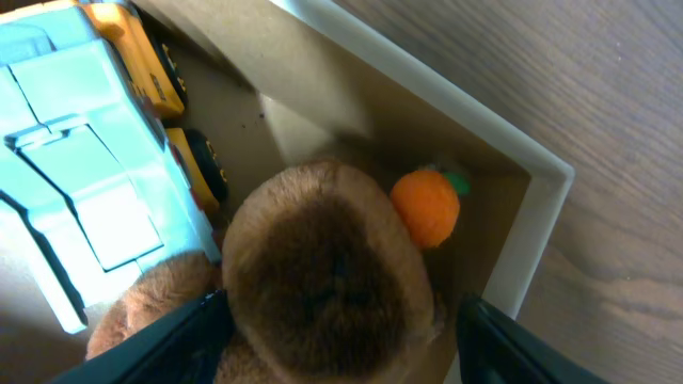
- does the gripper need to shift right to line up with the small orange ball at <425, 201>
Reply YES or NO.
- YES.
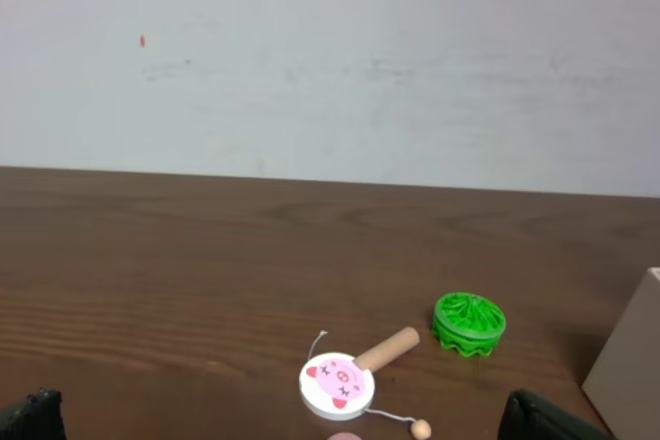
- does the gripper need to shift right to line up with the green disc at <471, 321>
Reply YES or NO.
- YES.
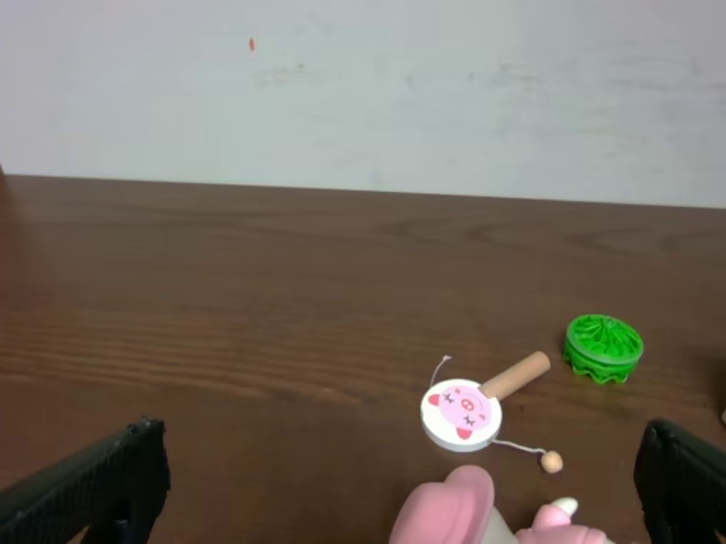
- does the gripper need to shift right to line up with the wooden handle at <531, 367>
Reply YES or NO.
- YES.
